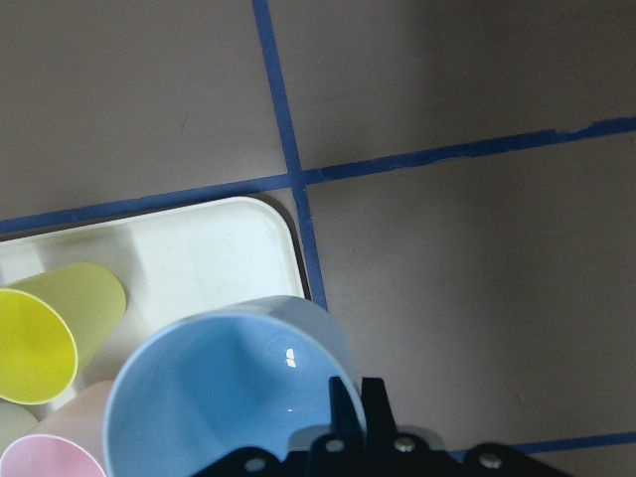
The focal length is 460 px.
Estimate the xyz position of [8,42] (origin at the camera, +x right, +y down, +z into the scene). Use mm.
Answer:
(-214, -136, 313)

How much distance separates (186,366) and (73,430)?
0.562ft

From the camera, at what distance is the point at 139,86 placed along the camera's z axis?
1.033ft

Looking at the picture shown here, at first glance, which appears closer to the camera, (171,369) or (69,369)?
(171,369)

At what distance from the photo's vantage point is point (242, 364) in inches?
8.32

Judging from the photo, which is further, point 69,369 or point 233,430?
point 69,369

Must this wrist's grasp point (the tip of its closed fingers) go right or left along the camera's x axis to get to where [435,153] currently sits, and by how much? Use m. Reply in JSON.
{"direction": "right", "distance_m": 0.065}

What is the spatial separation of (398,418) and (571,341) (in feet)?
0.468

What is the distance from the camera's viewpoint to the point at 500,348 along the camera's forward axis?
0.345 meters

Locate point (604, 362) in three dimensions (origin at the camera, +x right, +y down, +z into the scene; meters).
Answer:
(0.211, 0.091, 0.342)

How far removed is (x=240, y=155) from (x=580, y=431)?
1.095 ft

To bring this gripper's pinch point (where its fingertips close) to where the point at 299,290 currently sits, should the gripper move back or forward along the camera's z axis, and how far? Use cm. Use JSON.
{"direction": "forward", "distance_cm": 17.7}

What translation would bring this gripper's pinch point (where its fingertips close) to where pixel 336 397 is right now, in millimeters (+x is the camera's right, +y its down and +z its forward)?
(-8, -9, -17)

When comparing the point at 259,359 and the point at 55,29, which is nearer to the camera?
the point at 259,359

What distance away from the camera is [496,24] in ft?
0.950

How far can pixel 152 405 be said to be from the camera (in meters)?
0.167

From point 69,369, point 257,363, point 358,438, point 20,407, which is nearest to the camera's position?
point 358,438

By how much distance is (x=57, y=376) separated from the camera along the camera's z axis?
287mm

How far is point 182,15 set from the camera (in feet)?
0.989

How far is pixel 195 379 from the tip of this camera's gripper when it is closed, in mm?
71

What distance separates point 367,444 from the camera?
11.6 centimetres

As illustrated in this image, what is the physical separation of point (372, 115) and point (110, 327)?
0.756ft

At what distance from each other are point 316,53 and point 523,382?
283 millimetres

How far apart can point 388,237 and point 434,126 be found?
8.2cm

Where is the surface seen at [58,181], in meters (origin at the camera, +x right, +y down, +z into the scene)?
(-0.191, -0.043, 0.335)

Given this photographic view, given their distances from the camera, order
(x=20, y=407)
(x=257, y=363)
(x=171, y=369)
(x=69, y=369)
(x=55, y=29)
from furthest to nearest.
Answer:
(x=20, y=407) → (x=55, y=29) → (x=69, y=369) → (x=257, y=363) → (x=171, y=369)

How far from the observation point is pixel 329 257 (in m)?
0.336
